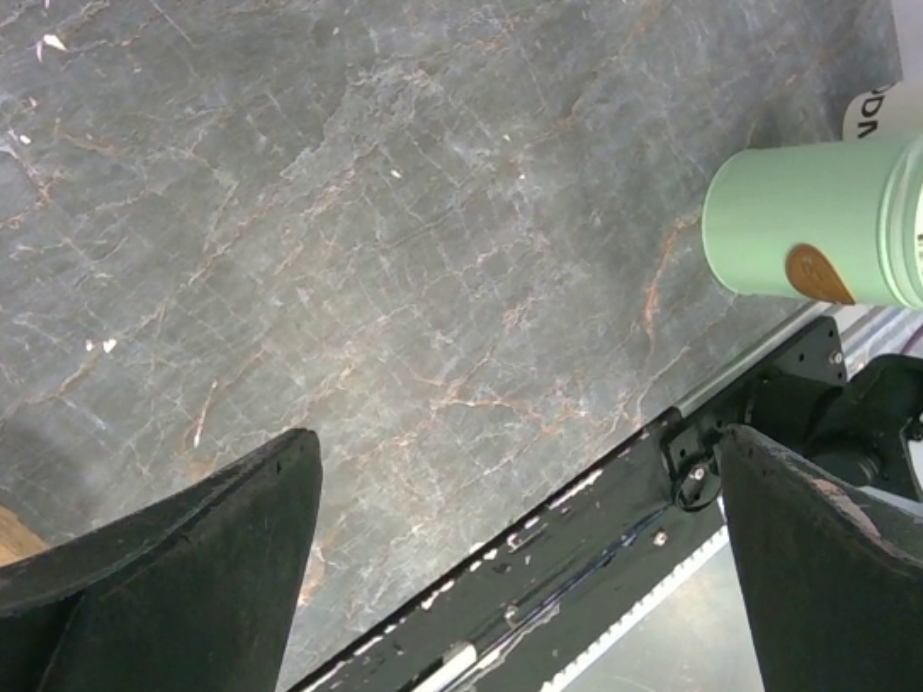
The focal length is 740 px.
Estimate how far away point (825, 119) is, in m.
0.575
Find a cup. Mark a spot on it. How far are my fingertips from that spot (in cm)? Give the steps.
Where the fingertips would meet: at (517, 444), depth ≈ 14.9 cm
Cup: at (808, 223), depth ≈ 44.6 cm
Forward = object depth − fingertip depth = 44.6 − 14.9 = 29.7 cm
Right of the fingertips ≈ 17.3 cm
Down from the fingertips ≈ -9.7 cm
Total distance = √(forward² + right² + down²) = √(29.7² + 17.3² + (-9.7)²) = 35.7 cm
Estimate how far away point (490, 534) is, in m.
0.459
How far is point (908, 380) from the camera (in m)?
0.461
